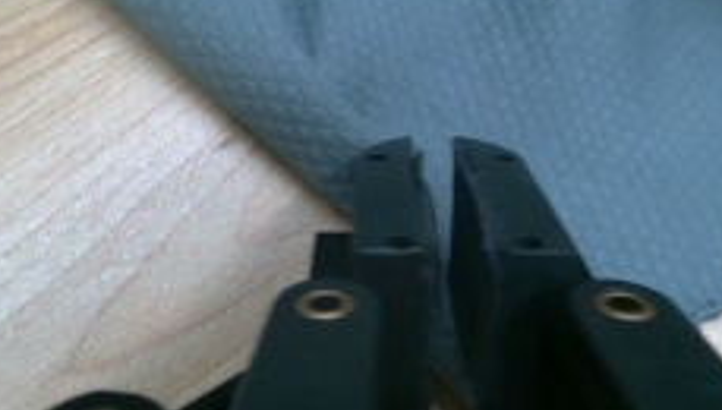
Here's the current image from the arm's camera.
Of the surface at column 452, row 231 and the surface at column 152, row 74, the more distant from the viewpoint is the surface at column 152, row 74.
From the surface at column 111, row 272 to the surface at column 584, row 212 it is 0.07m.
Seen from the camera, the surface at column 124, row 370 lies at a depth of 0.10m.
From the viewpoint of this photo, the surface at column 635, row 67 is 0.11m away.
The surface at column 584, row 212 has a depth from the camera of 0.10m.
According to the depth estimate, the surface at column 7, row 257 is 0.11m from the camera.
